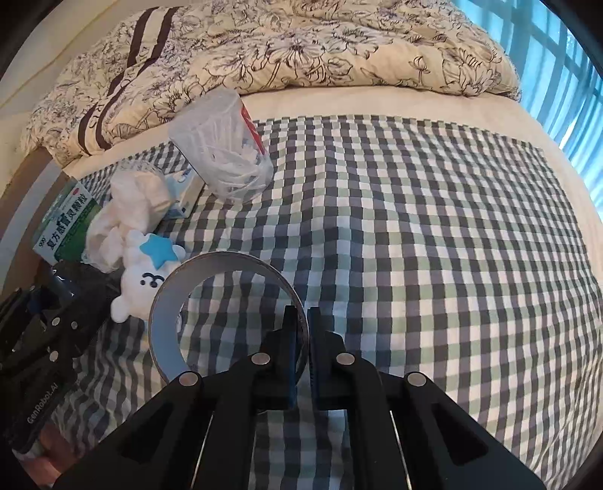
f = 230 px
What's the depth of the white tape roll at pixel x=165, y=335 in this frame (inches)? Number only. 4.4
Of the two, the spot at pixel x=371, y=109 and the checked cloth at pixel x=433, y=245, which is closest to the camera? checked cloth at pixel x=433, y=245
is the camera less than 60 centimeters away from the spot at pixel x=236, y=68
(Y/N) Y
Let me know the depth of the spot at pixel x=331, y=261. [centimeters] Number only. 15.2
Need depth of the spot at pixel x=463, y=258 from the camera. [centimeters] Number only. 14.3
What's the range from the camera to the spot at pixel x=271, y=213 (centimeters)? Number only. 18.4
